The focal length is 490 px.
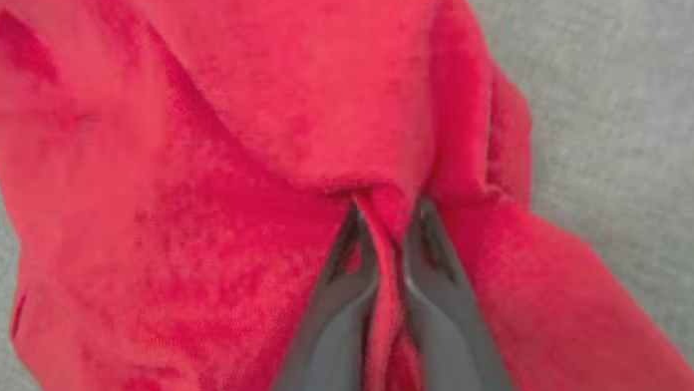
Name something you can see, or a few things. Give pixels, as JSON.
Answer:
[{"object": "garment", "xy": [229, 127]}]

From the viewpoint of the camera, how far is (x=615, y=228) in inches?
4.99

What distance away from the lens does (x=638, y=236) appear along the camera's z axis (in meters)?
0.125

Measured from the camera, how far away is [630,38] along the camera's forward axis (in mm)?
136

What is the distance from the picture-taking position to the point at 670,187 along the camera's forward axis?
12.6 centimetres

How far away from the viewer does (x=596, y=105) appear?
0.134m

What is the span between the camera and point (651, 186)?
127 mm

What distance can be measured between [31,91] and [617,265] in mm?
179

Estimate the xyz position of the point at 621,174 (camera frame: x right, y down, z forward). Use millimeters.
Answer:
(76, -6, 129)

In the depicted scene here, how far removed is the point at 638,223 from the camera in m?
0.126

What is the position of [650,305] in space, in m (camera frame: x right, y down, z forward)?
(0.080, 0.029, 0.122)

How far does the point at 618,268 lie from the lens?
4.91 inches
